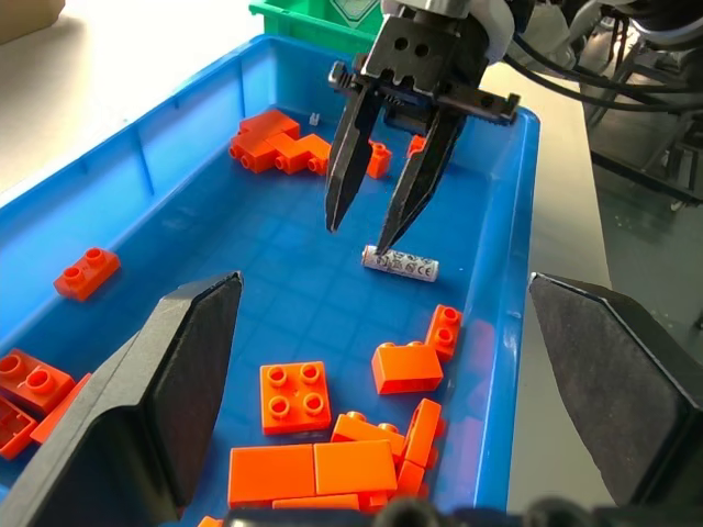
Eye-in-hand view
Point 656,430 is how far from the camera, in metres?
0.064
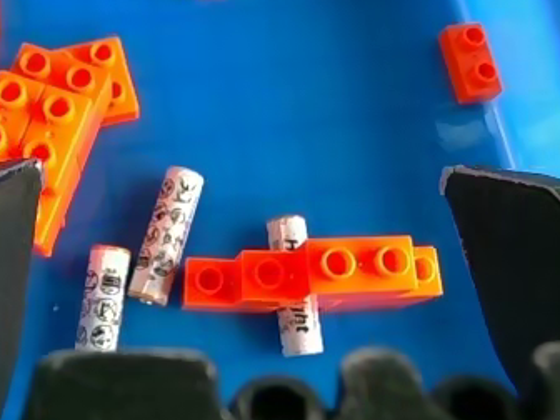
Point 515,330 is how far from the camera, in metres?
0.087
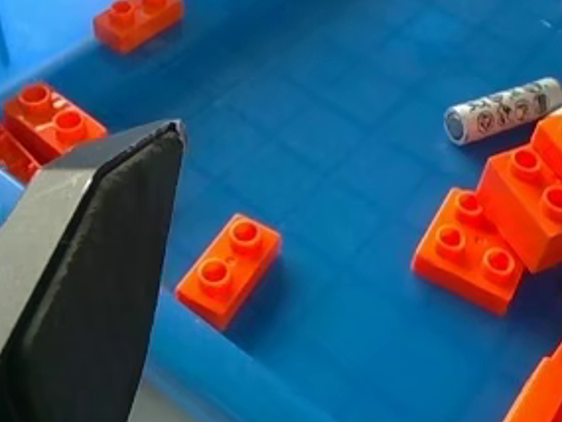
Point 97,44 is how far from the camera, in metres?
0.271
